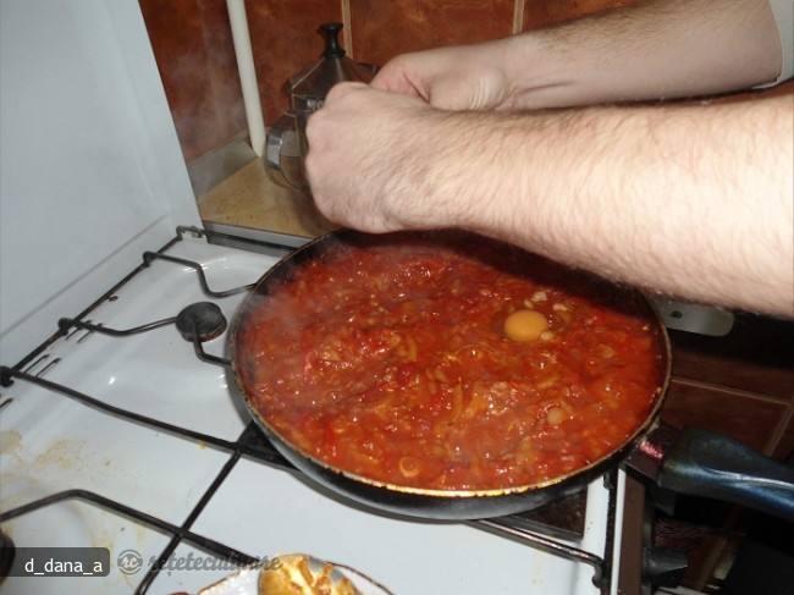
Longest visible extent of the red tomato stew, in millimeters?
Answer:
314
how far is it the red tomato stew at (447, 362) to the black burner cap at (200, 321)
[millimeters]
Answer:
217
